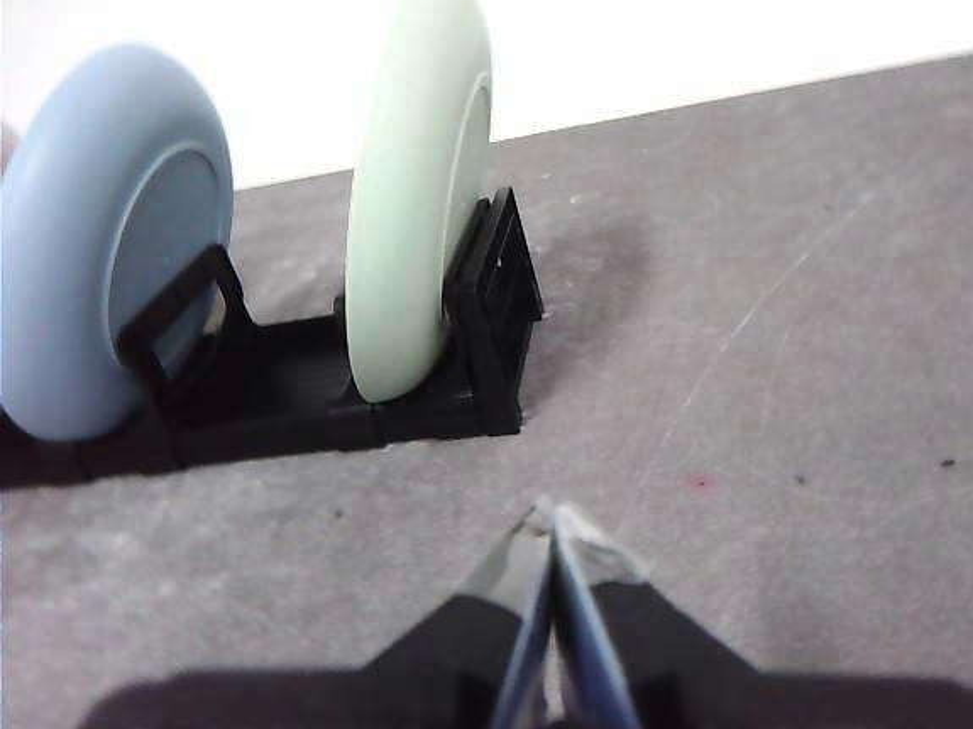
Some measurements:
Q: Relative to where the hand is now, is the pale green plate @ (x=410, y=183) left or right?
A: left
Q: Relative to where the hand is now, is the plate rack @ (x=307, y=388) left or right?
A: left
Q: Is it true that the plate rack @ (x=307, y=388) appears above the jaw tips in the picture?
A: yes
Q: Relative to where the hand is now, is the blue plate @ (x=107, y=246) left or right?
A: left
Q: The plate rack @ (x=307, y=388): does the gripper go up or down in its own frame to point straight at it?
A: down
